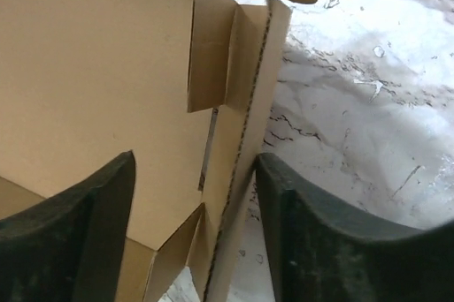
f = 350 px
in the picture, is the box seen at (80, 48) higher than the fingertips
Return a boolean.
True
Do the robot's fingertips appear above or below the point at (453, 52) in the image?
Below
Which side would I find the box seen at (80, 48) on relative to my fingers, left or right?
Left
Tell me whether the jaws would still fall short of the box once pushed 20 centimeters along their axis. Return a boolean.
False
